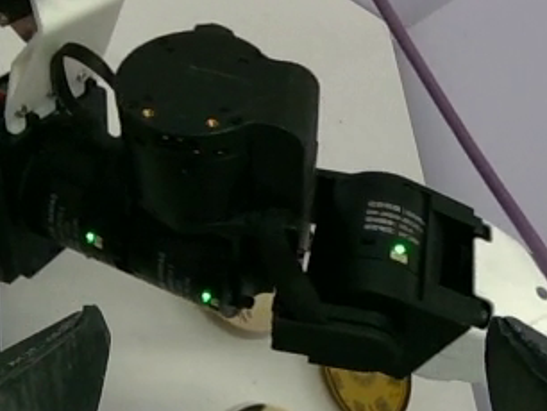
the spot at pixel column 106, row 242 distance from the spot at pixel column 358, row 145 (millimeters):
647
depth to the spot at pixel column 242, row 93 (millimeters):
242
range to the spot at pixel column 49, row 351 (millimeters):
122
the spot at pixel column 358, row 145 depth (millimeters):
919
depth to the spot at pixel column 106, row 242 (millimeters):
306
